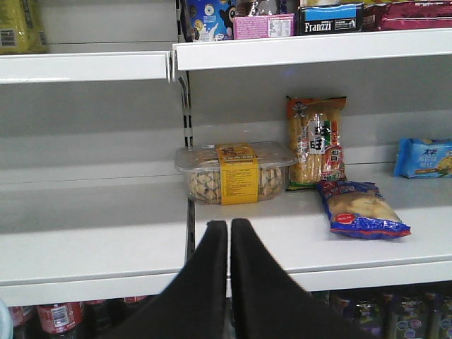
Any idea how wide the yellow label located at (239,165) is? Report lengths in centimetres. Answer: Approximately 7.0 centimetres
